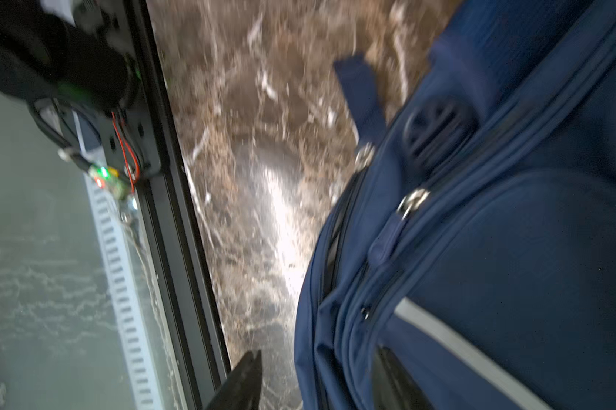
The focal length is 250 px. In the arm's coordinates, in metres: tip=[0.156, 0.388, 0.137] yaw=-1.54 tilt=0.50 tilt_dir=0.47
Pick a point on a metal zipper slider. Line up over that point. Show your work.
Metal zipper slider: at (412, 201)
Where the gripper would land: (342, 302)
Gap right in the image ≈ 0.040 m
Gap up in the image ≈ 0.061 m
Image right, in the arm's axes = (cos(yaw), sin(yaw)) = (cos(-1.54), sin(-1.54)) = (0.031, -1.000)
Image up, in the arm's axes = (-sin(yaw), cos(yaw)) = (1.000, 0.031)
Move = gap right × image right + gap up × image up = 0.040 × (0.031, -1.000) + 0.061 × (1.000, 0.031) = (0.062, -0.038) m
Goal = tip + move = (0.156, 0.388) + (0.062, -0.038) = (0.218, 0.350) m
Distance to move = √(0.062² + (-0.038)²) = 0.073 m
Lined up already (within 0.02 m)? 0.073 ≥ 0.02, so no
